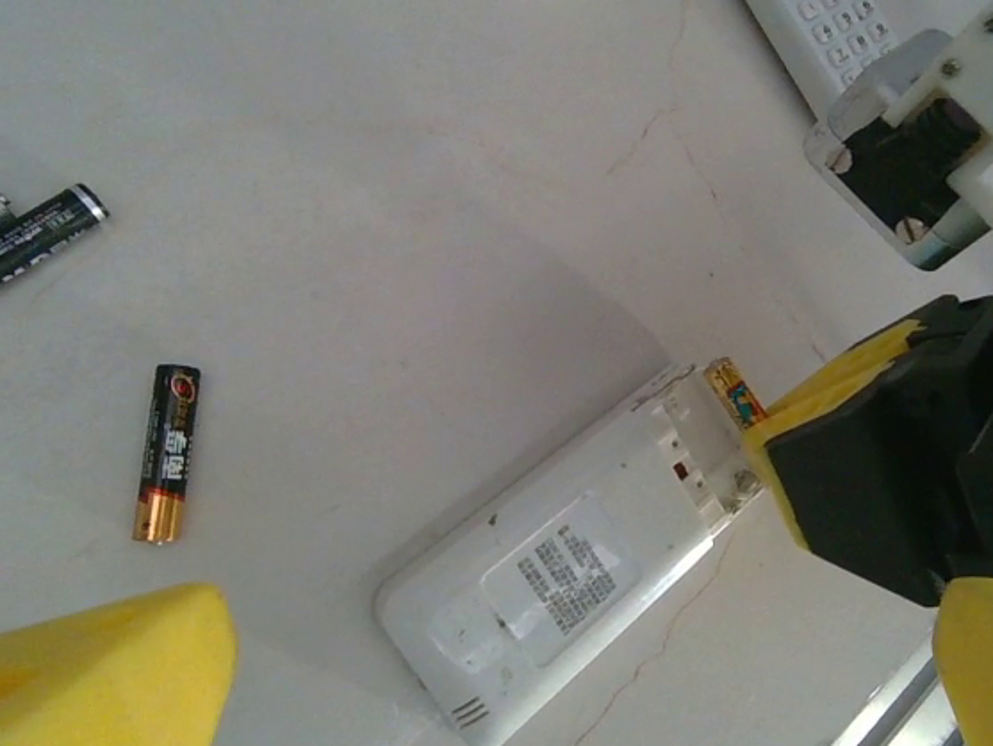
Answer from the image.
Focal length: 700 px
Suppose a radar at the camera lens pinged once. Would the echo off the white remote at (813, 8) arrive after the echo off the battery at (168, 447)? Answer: Yes.
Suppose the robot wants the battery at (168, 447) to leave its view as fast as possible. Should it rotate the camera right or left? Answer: Right.
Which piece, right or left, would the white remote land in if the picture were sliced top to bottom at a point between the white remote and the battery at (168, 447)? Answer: Right.
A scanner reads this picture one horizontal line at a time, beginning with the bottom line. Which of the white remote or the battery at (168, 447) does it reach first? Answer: The battery.
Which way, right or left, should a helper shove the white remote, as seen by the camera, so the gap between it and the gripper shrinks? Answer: Left.
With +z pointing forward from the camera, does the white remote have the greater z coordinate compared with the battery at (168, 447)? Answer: Yes.
